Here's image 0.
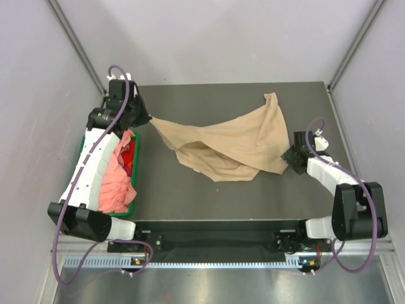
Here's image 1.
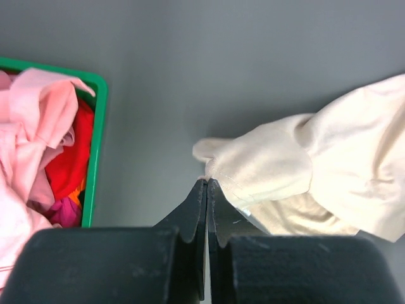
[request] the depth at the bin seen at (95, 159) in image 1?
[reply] Approximately 324 mm.
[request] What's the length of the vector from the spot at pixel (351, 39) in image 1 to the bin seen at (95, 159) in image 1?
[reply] Approximately 513 mm.
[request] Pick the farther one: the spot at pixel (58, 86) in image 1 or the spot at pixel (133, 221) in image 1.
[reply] The spot at pixel (133, 221) in image 1.
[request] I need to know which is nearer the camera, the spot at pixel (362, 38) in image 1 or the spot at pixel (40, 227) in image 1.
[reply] The spot at pixel (40, 227) in image 1.
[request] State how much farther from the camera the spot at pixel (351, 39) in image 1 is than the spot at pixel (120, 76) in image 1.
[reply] Approximately 94 mm.
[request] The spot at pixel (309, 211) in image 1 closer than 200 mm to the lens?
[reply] No.
